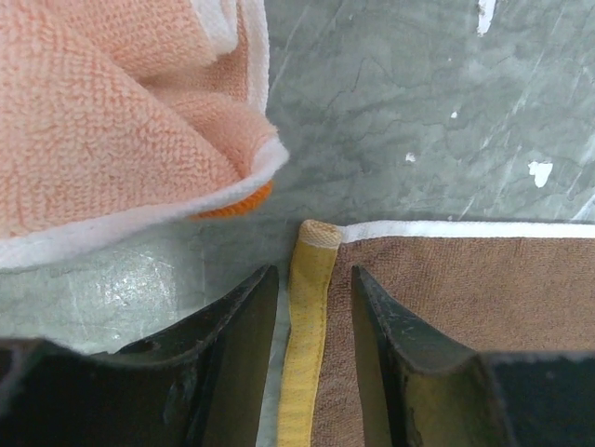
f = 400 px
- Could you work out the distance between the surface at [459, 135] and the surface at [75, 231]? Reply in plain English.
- Looks like 13.2 cm.
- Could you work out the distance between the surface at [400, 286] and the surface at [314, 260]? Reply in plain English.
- Looks like 4.3 cm.
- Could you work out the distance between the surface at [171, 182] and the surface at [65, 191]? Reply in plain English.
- Looks like 1.8 cm.
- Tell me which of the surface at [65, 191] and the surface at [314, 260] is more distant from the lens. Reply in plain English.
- The surface at [314, 260] is farther.
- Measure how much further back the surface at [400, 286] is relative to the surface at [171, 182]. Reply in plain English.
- Approximately 8.6 cm.
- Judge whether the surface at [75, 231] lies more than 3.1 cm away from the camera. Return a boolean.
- true
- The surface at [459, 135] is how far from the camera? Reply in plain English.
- Somewhere near 15.0 cm.
